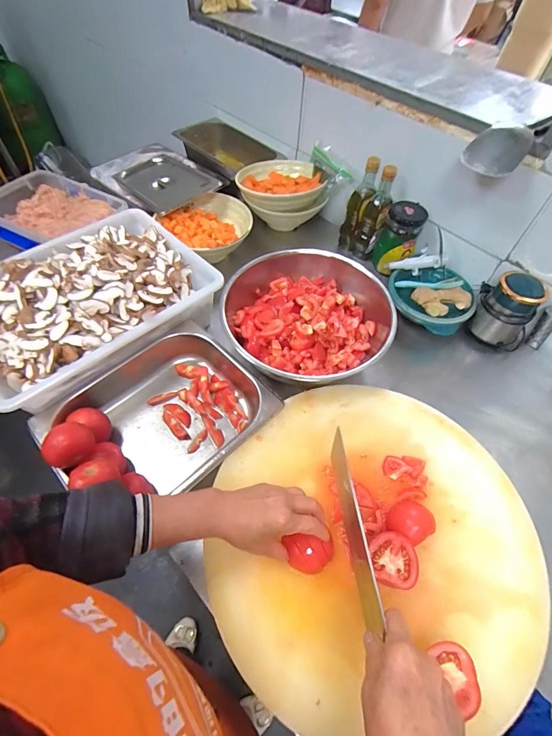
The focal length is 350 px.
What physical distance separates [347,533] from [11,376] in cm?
57.6

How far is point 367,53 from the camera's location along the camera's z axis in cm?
79.8

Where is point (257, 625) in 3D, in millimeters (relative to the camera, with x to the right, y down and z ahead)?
(-22, 307, 421)

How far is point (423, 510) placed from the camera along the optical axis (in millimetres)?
486

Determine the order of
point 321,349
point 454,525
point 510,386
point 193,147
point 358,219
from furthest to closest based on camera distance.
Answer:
point 193,147 > point 358,219 > point 510,386 > point 321,349 > point 454,525

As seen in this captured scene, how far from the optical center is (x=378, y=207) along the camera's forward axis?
827 millimetres

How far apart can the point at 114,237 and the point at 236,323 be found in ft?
1.043

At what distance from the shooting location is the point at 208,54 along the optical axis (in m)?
1.163

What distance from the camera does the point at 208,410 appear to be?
25.49 inches

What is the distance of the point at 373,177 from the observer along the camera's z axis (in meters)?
0.789

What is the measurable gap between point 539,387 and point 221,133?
1109 mm

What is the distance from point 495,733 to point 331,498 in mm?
281

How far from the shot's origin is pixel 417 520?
475 millimetres

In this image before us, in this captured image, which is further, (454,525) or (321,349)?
(321,349)

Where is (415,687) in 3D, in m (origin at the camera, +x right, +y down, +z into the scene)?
(0.102, 0.235, 0.260)

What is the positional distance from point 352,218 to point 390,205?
10.3 centimetres

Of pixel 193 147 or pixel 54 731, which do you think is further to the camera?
pixel 193 147

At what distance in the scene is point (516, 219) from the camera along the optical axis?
66.6 cm

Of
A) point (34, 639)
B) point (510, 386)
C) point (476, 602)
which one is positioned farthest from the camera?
point (510, 386)

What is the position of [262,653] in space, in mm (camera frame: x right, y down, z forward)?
(-16, 327, 405)

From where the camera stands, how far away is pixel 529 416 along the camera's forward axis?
67.9cm

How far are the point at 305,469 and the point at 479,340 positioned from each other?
51.8 centimetres

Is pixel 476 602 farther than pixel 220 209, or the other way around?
pixel 220 209
